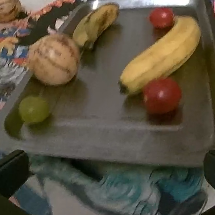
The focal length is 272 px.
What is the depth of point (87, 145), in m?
0.205
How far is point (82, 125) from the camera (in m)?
0.225
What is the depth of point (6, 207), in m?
0.062
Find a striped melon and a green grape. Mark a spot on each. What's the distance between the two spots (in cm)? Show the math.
Striped melon: at (55, 60), depth ≈ 24.1 cm
Green grape: at (34, 109), depth ≈ 22.4 cm
Offset across the image ≈ 4.5 cm
Depth offset = 24.1 - 22.4 = 1.7 cm
Total distance = sqrt(offset across the image^2 + depth offset^2) = sqrt(4.5^2 + 1.7^2) = 4.8 cm
